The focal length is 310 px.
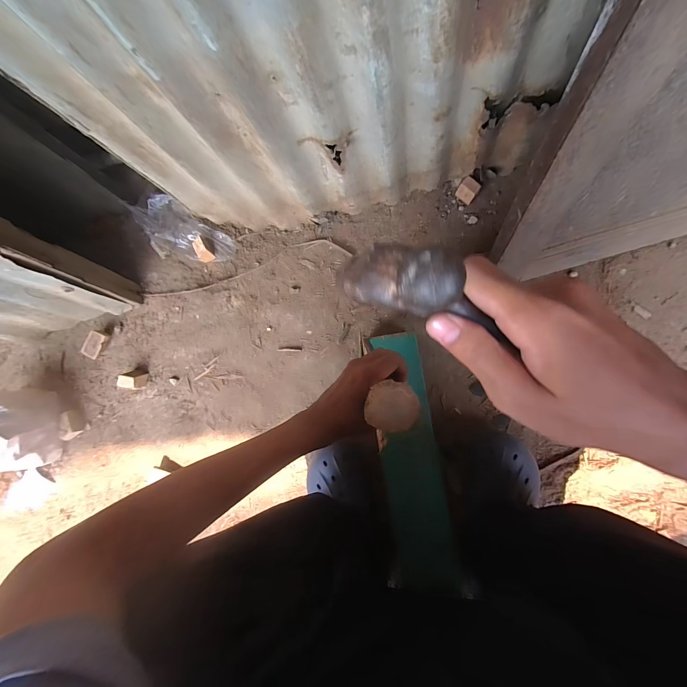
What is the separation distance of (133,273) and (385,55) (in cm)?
70.9

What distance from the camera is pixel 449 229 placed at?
23.80 inches

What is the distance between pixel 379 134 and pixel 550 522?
1.894 feet

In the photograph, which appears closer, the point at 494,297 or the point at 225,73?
the point at 494,297

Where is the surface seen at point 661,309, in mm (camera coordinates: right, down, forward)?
(547, -58, 538)

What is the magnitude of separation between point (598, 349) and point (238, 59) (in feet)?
1.352

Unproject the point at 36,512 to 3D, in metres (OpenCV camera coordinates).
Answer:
(-0.638, 0.353, 0.653)

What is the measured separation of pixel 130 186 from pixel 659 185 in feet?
3.022

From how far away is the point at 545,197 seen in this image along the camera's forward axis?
1.167ft

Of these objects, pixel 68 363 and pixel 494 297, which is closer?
pixel 494 297

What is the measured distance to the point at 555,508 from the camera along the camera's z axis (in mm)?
414

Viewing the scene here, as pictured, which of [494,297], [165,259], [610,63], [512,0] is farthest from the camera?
[165,259]

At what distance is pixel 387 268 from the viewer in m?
0.623

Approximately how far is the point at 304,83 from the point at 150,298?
1.757ft

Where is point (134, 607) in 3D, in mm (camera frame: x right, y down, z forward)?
(-150, 190, 226)

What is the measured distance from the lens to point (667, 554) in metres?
0.302

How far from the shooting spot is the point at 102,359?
68.2cm

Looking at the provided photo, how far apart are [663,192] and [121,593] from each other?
75.0cm

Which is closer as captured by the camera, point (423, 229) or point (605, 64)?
point (605, 64)

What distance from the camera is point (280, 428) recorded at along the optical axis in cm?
33.3

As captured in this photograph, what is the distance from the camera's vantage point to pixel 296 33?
30.3 cm

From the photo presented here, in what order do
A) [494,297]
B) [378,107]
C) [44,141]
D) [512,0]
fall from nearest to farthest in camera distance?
[494,297], [512,0], [378,107], [44,141]

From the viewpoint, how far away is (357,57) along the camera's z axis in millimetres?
345
